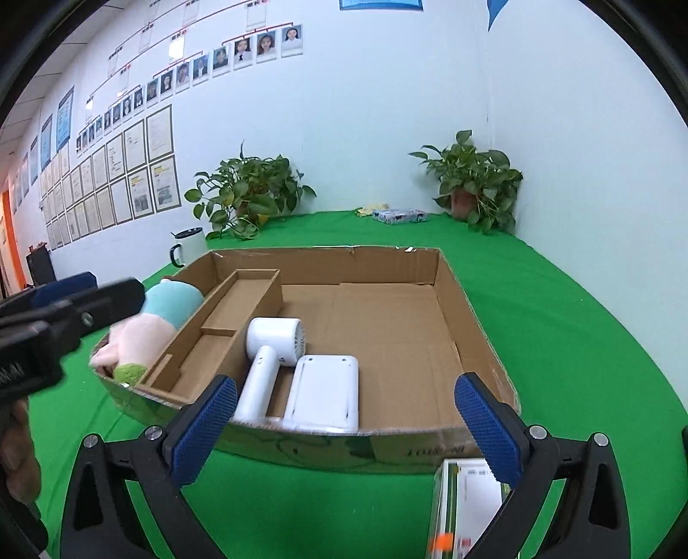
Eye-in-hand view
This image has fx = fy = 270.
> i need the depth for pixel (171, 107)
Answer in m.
I'd say 1.218m.
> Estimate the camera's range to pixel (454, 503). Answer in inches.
The camera is 5.7in from pixel (454, 503).
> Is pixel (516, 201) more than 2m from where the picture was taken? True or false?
false
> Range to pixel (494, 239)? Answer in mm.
Approximately 874mm.
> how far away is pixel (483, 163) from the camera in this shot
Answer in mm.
Around 906mm.
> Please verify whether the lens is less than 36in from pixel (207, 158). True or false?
false
